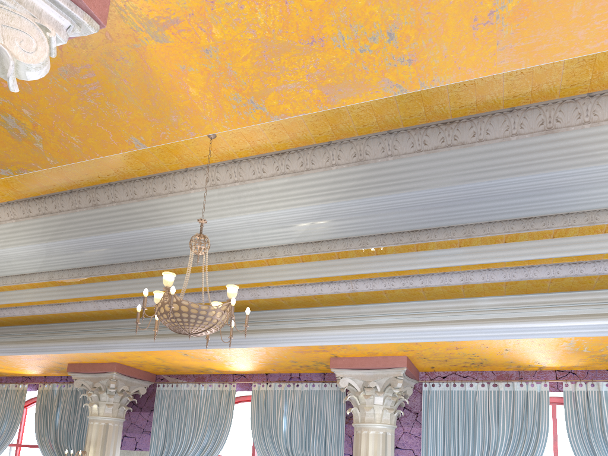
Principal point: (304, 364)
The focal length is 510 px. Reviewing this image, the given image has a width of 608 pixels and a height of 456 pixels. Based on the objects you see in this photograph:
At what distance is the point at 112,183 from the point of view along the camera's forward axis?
6071mm

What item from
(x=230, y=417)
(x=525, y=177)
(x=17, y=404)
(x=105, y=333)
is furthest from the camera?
(x=17, y=404)

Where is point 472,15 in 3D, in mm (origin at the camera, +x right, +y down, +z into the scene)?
(558, -1159, 1686)

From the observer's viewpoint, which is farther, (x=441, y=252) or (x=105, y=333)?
(x=105, y=333)

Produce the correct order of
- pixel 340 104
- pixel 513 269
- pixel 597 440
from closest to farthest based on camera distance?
pixel 340 104 → pixel 513 269 → pixel 597 440

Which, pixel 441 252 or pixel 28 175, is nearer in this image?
pixel 441 252

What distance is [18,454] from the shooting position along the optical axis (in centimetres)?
1088

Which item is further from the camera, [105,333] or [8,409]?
[8,409]

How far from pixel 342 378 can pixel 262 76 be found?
5.18m

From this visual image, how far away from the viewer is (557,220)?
16.0 feet

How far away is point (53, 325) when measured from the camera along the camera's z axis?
8.37 m

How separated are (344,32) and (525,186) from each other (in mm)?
3596

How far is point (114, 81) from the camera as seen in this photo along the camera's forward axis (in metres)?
2.08

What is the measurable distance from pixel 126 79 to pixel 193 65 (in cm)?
31

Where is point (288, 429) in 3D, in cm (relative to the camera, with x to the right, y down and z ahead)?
(-24, 103, 805)

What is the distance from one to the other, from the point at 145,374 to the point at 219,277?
136 inches

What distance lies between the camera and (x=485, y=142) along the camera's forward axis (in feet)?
15.2

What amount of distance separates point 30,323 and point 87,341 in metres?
1.51

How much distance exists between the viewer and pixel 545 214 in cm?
491

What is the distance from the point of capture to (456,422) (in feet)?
23.5

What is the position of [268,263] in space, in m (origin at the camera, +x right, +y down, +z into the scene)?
(-0.42, -1.20, 6.07)

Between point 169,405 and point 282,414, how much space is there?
7.23ft

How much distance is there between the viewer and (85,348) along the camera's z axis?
7693 millimetres
